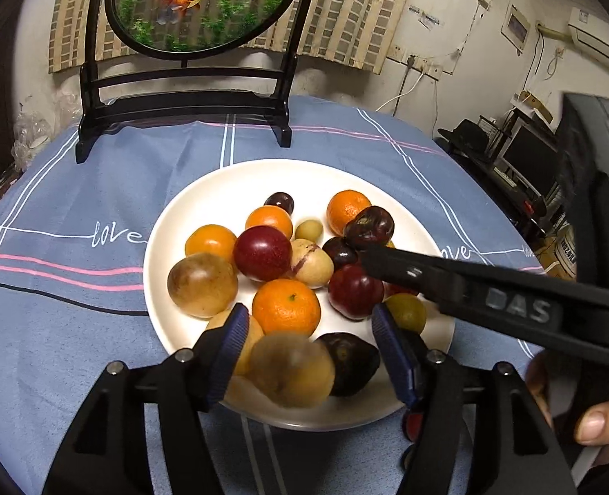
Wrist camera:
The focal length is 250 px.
Based on this photo, what's the distance between the blurred tan fruit located at [293, 369] and the plate located at [227, 183]? Give it in m. Reply in plain English. Answer: Looks like 0.186 meters.
What distance is the plate located at [227, 183] from the camera at? Give it in m. Reply in plain English. Answer: Around 0.231 meters.
Compute the depth of the point at [197, 222] in camera coordinates. Give it in m. Reply in plain English. Answer: That's 0.204 meters.
For this image, determine the depth of the blurred tan fruit located at [293, 369]. Give it in m. Reply in plain English. Answer: About 0.105 meters.
